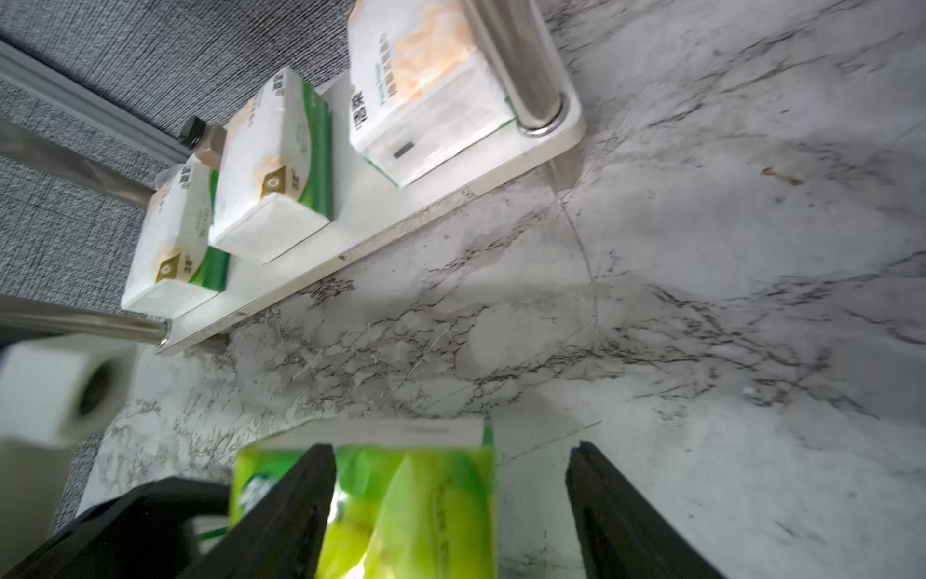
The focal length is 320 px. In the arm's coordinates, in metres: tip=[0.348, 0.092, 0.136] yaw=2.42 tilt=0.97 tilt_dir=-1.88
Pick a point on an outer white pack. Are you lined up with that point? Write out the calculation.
Outer white pack: pixel (275, 206)
Spot straight below the gripper: (557, 447)
Offset right in the picture ≈ -0.162 m
Offset up in the picture ≈ 0.149 m
Picture right, in the arm's axes = (cos(yaw), sin(yaw)) = (cos(2.42), sin(2.42)) = (-0.751, 0.661)
Picture up, in the arm's axes = (-sin(yaw), cos(yaw)) = (-0.661, -0.751)
Move = offset right × picture right + offset up × picture up = -0.162 × (-0.751, 0.661) + 0.149 × (-0.661, -0.751) = (0.023, -0.219) m
Goal = tip + move = (0.348, 0.092) + (0.023, -0.219) = (0.371, -0.127) m
Distance to move = √(0.023² + (-0.219)²) = 0.220 m
Lined up (within 0.02 m)? 0.220 ≥ 0.02, so no
